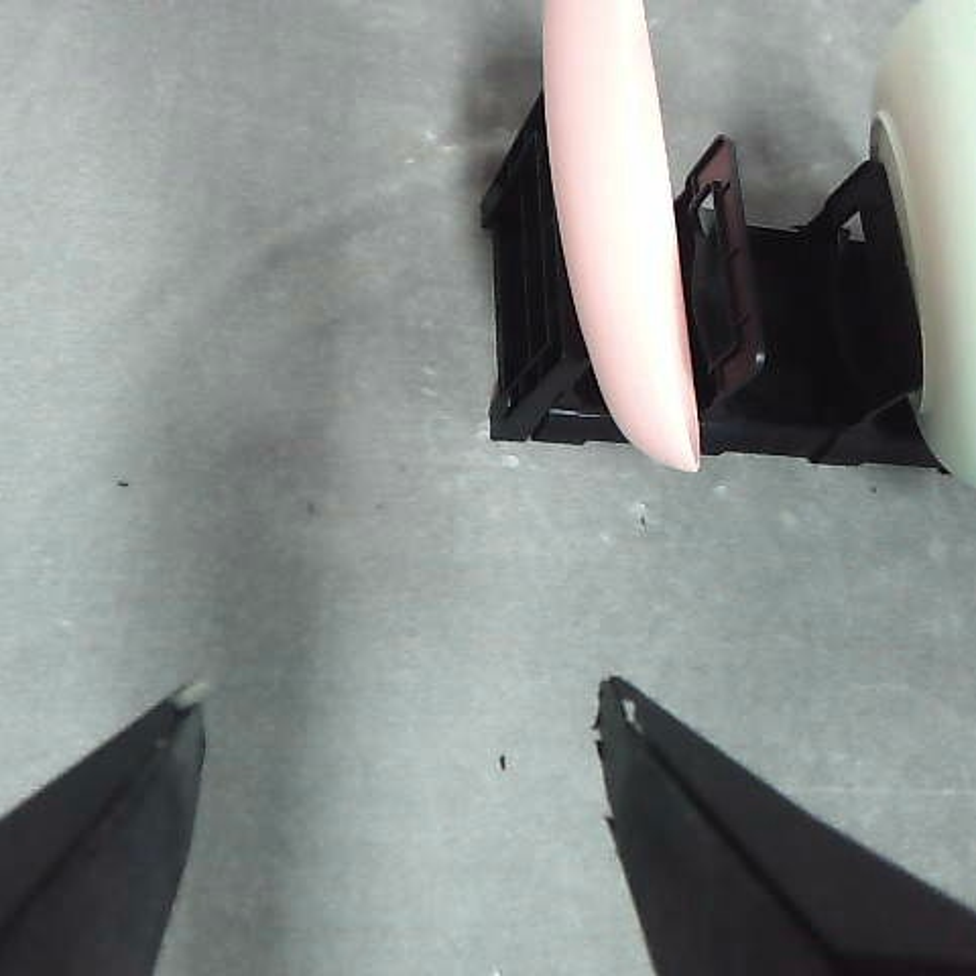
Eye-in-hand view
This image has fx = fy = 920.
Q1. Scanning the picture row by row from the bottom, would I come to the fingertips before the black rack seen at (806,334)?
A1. yes

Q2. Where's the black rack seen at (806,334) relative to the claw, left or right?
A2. right

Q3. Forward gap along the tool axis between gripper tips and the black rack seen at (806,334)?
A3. 32.7 cm

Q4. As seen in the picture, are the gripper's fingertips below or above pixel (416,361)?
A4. below

